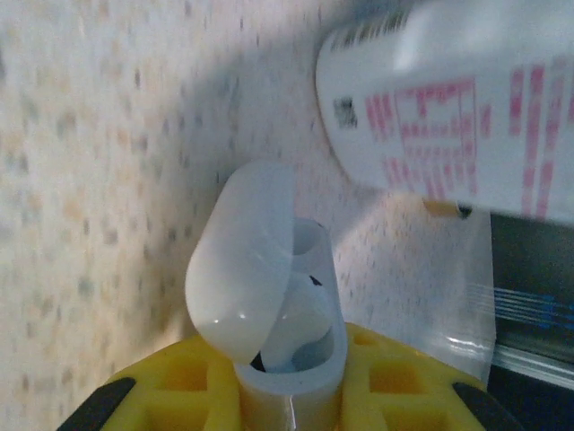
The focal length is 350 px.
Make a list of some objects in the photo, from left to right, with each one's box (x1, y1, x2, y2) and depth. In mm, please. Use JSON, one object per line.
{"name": "white bottle", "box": [186, 161, 348, 431], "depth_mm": 64}
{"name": "white bottle", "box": [317, 0, 574, 223], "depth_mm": 92}

